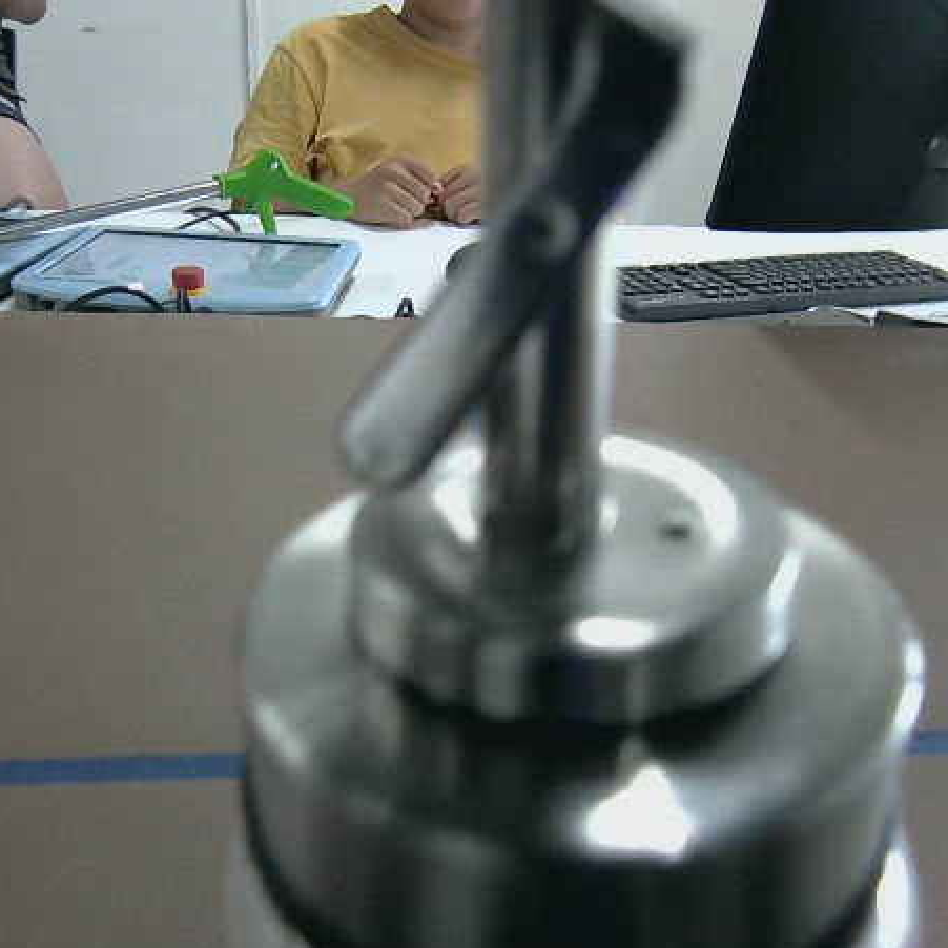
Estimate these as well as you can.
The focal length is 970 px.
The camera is 22 centimetres above the table.
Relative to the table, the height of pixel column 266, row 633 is 14 centimetres.
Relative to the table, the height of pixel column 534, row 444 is 16 centimetres.
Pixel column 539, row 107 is 20 centimetres above the table.
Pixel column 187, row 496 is 0 centimetres above the table.
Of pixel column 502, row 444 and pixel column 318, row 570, pixel column 318, row 570 is lower.
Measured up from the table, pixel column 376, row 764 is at 13 centimetres.
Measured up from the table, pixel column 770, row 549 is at 15 centimetres.
